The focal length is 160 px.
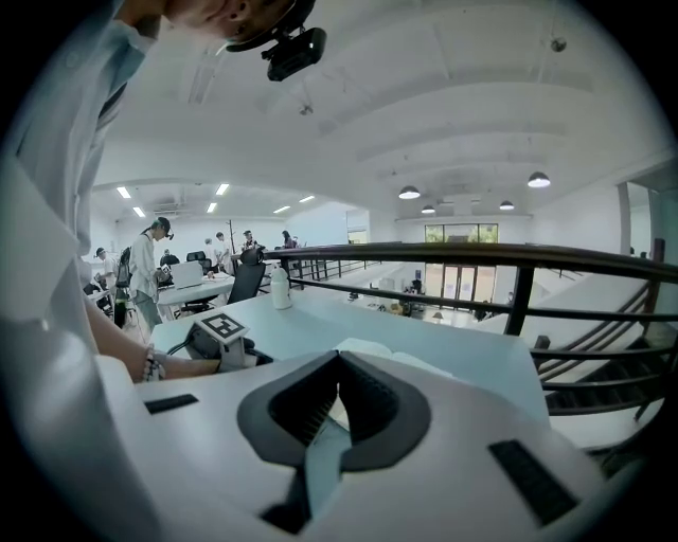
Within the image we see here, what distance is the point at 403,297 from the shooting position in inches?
27.02

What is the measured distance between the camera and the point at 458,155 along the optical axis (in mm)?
3235

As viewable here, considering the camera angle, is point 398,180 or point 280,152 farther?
point 398,180

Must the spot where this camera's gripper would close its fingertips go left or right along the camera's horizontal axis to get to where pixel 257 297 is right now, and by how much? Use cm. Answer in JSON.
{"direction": "left", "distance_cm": 49.5}

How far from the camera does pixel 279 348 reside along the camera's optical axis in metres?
0.416

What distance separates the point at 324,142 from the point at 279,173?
59.77 inches

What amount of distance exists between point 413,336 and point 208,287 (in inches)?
67.57

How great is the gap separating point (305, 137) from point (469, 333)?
416.6 cm

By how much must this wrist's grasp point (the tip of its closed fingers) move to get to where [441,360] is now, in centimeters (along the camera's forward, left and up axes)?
(20.9, -24.4, -16.0)

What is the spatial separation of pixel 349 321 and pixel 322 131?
13.600 ft

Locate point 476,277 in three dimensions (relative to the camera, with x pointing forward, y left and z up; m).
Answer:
(5.550, -5.663, -0.265)

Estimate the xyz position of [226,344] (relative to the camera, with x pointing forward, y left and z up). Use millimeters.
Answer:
(175, 155, -98)

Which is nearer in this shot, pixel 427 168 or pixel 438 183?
pixel 427 168

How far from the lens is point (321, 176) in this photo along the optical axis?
11.324ft

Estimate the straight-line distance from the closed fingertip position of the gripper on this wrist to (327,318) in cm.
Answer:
51.8

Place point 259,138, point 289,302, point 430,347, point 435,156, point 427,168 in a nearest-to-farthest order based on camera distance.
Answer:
1. point 430,347
2. point 289,302
3. point 259,138
4. point 435,156
5. point 427,168

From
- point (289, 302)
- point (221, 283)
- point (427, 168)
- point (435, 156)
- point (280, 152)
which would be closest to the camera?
point (289, 302)

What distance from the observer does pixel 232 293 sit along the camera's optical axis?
125.0cm

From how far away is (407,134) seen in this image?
2940 millimetres

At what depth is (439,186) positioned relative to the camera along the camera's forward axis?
490.8cm

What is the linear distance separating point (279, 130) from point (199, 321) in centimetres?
374.4

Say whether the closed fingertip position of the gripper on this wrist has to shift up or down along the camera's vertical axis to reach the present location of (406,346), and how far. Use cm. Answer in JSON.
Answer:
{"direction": "down", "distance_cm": 15.0}

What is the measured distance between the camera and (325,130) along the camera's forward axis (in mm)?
2893

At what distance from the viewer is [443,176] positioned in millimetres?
4310

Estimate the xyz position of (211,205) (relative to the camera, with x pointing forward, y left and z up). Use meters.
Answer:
(4.487, 4.654, 2.346)

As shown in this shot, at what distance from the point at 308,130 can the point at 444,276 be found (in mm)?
6986

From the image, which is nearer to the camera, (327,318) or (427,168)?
(327,318)
